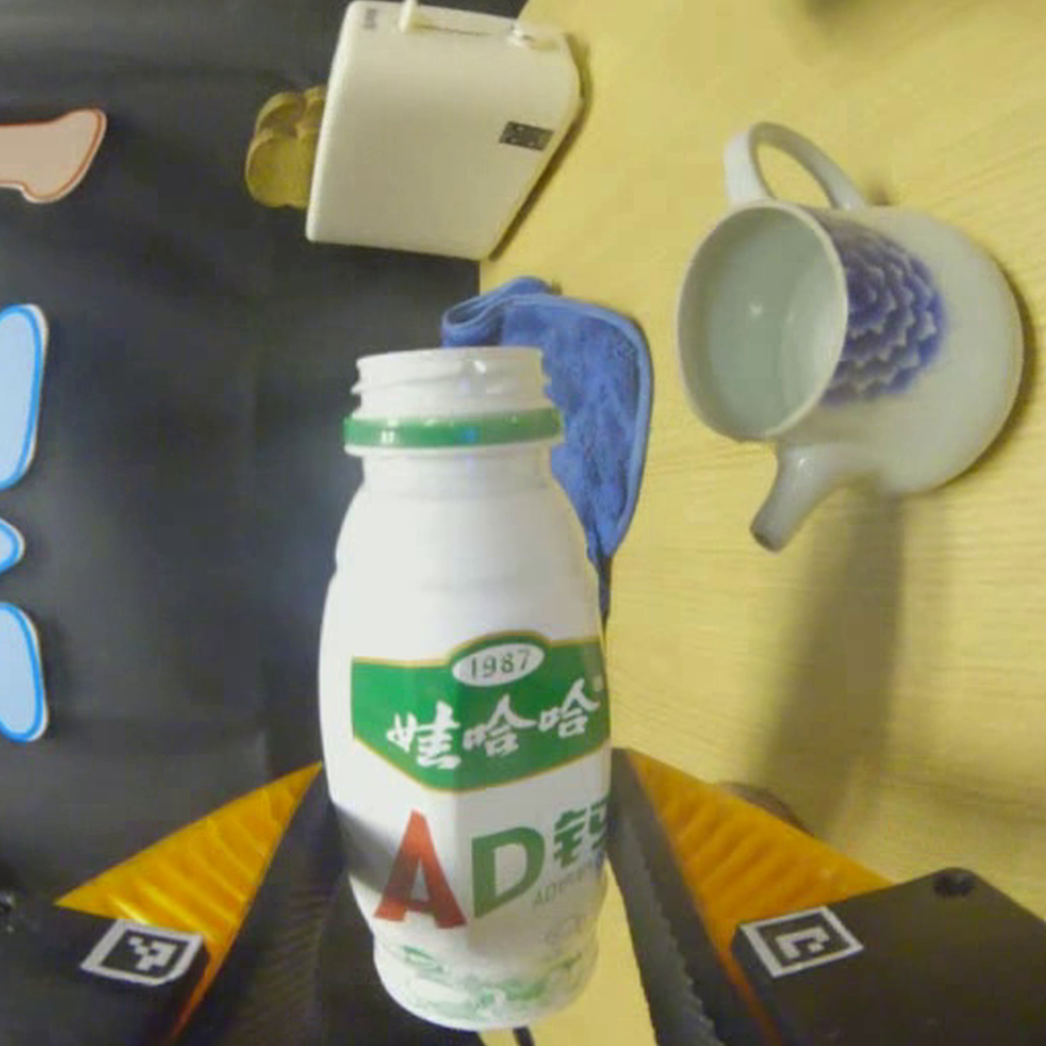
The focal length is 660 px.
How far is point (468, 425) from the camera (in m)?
0.099
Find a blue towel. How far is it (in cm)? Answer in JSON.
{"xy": [511, 318], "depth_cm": 43.9}
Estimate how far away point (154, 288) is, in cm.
52.1
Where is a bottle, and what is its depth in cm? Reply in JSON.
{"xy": [458, 663], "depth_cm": 9.7}
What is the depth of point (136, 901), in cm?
7.2
